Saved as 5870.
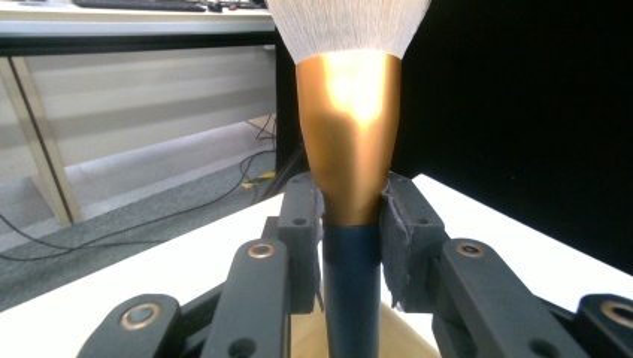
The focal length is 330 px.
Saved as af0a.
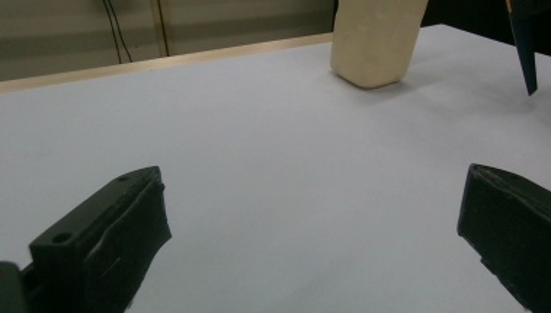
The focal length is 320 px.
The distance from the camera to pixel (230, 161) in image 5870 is 1.75m.
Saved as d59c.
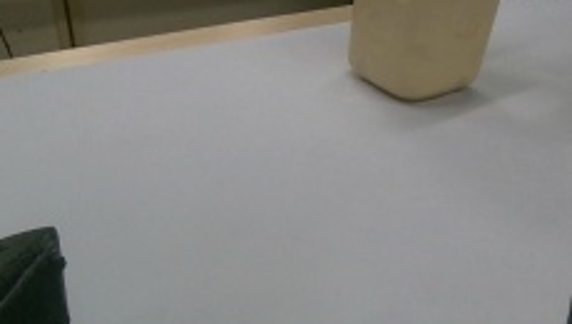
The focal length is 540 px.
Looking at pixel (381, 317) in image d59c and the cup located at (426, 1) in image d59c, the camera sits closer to pixel (381, 317) in image d59c.
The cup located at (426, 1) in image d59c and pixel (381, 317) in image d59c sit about 0.22m from each other.
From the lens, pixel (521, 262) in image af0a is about 0.07m away.
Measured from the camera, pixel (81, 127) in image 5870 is 1.10m away.
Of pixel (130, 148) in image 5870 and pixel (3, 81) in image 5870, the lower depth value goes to pixel (3, 81) in image 5870.
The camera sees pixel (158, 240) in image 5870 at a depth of 1.22m.
